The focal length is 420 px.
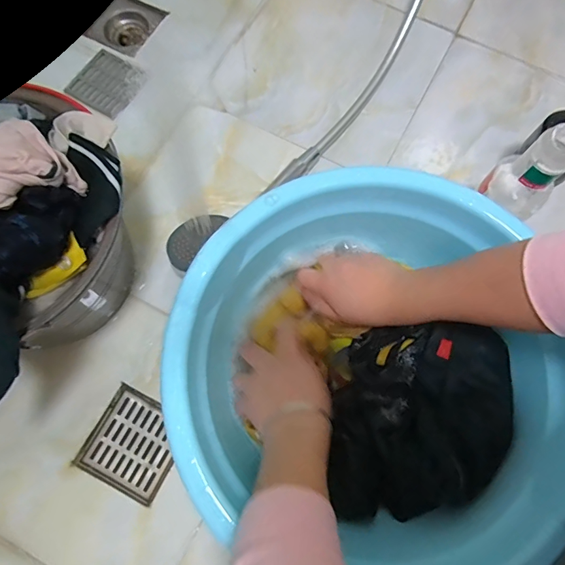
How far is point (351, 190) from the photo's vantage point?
43.4 centimetres

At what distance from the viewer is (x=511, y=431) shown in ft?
1.333

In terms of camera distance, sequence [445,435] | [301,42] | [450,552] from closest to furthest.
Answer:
[450,552] < [445,435] < [301,42]

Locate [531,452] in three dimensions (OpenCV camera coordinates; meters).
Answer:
(0.224, 0.153, 0.382)

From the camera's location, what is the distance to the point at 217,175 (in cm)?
60.1

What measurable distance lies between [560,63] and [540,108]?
8.8 centimetres

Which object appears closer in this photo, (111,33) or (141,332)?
(141,332)

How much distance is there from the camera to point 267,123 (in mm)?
626

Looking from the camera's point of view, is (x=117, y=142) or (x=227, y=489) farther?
(x=117, y=142)

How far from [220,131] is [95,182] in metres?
0.270

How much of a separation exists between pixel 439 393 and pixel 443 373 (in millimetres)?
23

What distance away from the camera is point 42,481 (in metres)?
0.485

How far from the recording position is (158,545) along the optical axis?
48.1 centimetres

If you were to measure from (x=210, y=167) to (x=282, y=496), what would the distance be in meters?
0.456

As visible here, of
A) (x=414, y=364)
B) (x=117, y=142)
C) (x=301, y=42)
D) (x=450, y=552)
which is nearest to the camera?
(x=450, y=552)

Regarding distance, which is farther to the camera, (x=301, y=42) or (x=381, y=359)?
(x=301, y=42)

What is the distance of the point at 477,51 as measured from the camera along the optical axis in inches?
25.68

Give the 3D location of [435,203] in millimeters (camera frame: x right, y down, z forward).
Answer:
(155, -80, 430)

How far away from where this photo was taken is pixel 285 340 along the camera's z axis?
1.493 ft

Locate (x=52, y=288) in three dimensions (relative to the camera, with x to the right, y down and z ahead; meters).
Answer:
(-0.214, 0.006, 0.395)

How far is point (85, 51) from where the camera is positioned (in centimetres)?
68.0

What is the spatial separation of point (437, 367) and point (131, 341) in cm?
36.2

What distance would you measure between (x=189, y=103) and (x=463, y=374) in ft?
1.723
